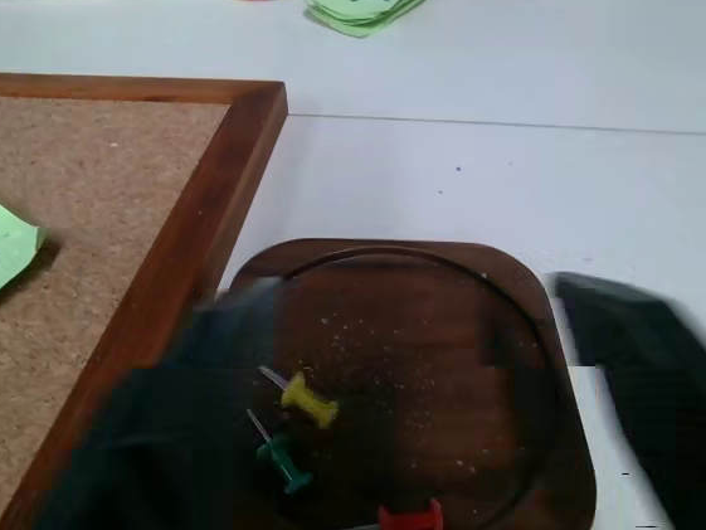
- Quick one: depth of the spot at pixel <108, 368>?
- Around 12.4 centimetres.
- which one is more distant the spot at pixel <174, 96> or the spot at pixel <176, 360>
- The spot at pixel <174, 96> lies farther out.
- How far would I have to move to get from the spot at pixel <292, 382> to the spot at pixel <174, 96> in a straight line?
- Estimated: 15.6 centimetres.
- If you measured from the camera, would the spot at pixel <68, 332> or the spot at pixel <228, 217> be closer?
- That's the spot at pixel <68, 332>.
